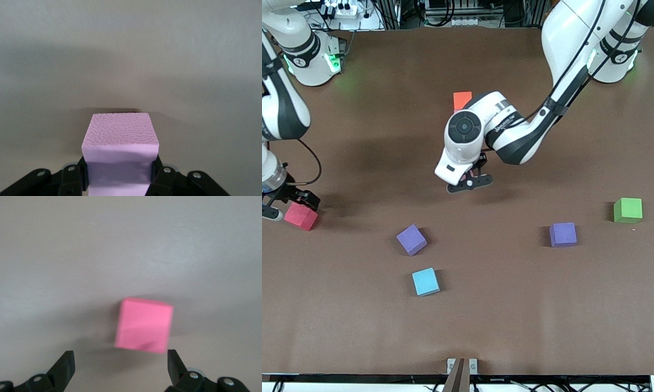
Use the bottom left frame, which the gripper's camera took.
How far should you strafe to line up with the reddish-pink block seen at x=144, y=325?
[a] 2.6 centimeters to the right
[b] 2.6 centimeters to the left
[a] 2.6 centimeters to the right
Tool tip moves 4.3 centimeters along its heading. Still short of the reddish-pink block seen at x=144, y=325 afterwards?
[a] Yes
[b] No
[b] No
